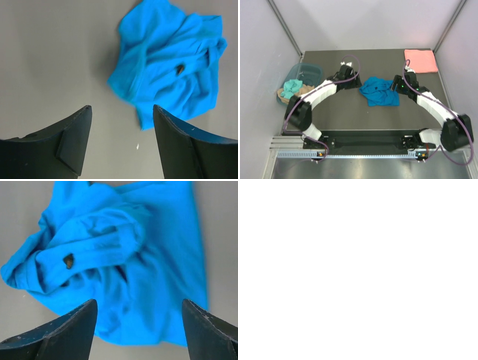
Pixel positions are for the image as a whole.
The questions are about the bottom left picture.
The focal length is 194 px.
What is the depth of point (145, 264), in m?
0.231
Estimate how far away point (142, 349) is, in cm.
27.0
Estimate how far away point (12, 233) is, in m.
0.339
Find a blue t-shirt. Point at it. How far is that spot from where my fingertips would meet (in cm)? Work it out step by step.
Where the fingertips would meet: at (138, 303), depth ≈ 14.9 cm
Blue t-shirt: at (119, 256), depth ≈ 22.2 cm
Ahead = object depth - fingertip depth = 22.2 - 14.9 = 7.3 cm
Right of the fingertips ≈ -2.4 cm
Down from the fingertips ≈ -4.4 cm
Total distance = √(ahead² + right² + down²) = √(7.3² + (-2.4)² + (-4.4)²) = 8.9 cm
